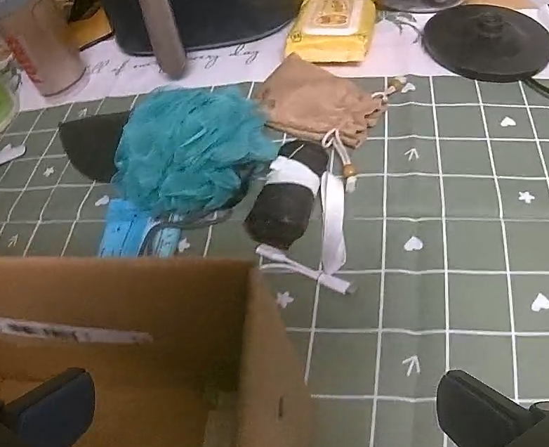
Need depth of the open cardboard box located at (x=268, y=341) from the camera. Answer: 8.4 inches, roughly.
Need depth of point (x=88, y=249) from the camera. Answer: 18.3 inches, roughly.
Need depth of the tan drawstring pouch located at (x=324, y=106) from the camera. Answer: 19.3 inches, roughly.
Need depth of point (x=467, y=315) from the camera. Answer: 13.9 inches, roughly.
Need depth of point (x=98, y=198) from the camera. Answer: 19.8 inches, roughly.
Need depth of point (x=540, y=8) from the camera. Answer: 22.5 inches, roughly.
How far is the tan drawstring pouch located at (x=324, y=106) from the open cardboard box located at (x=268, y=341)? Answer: The distance is about 12.7 inches.
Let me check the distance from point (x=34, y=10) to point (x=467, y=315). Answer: The distance is about 22.0 inches.
